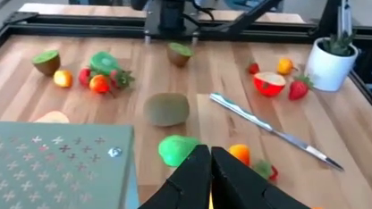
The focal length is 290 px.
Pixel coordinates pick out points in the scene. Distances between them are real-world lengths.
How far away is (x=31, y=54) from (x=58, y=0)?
9.561 ft

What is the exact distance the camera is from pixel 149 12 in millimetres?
724

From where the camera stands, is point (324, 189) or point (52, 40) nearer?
point (324, 189)

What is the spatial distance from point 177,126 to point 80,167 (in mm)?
261

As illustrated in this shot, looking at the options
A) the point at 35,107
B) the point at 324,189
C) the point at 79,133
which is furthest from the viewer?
the point at 35,107

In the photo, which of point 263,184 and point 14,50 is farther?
point 14,50

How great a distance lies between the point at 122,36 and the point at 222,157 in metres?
0.619

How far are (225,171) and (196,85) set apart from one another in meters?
0.460

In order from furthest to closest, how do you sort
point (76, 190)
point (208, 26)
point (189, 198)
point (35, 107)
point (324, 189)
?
1. point (208, 26)
2. point (35, 107)
3. point (324, 189)
4. point (76, 190)
5. point (189, 198)

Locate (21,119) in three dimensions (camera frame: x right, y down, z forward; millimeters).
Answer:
(-255, 24, 443)

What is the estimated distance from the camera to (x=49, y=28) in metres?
0.655

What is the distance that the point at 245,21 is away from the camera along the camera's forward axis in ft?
2.161

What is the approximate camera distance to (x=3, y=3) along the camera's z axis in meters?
2.992

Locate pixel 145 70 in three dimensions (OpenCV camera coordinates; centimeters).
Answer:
(-8.0, -6.6, 56.9)

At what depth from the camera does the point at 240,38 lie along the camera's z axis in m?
0.680

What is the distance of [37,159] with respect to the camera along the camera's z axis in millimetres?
200

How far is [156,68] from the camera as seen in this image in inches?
22.69

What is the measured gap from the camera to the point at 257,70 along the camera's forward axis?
57.6 cm

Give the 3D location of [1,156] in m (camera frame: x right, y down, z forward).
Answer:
(-0.131, 0.037, 0.201)

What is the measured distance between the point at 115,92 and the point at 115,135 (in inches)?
11.79

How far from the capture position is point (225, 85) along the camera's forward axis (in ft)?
1.789

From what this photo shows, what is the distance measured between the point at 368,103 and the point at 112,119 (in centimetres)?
45.4

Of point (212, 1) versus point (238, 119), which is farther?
point (212, 1)
